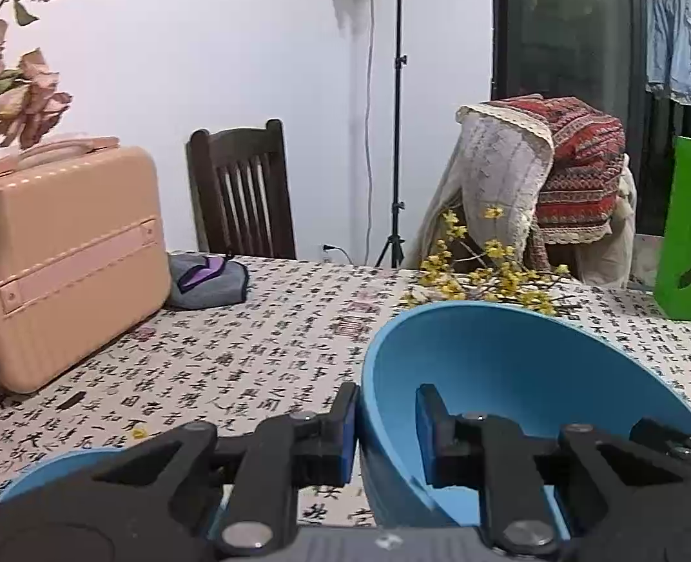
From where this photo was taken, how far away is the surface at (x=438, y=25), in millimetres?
1724 mm
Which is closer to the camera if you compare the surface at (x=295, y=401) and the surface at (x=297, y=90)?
the surface at (x=295, y=401)
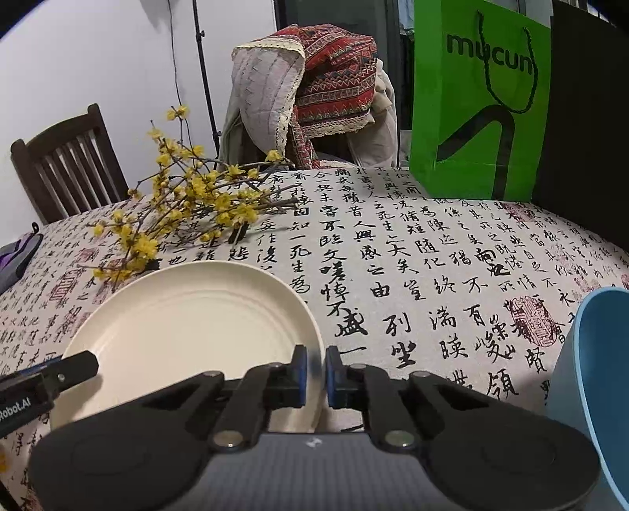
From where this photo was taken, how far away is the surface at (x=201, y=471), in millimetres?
44 mm
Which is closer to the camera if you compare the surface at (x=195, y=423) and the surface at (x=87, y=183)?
the surface at (x=195, y=423)
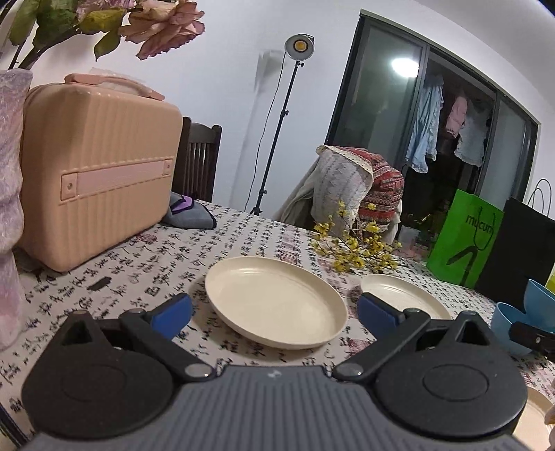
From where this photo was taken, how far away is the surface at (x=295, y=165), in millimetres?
1868 mm
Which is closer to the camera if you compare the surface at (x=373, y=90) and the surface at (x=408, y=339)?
the surface at (x=408, y=339)
